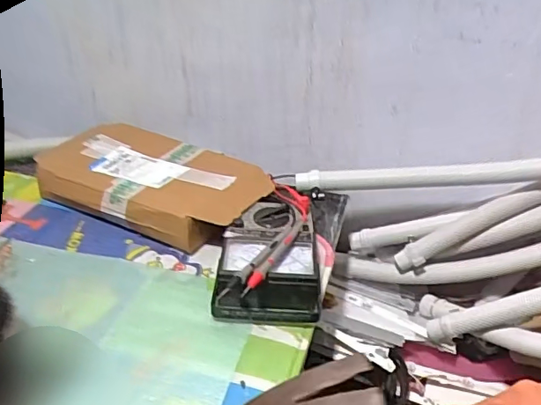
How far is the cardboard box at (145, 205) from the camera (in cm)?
74.9
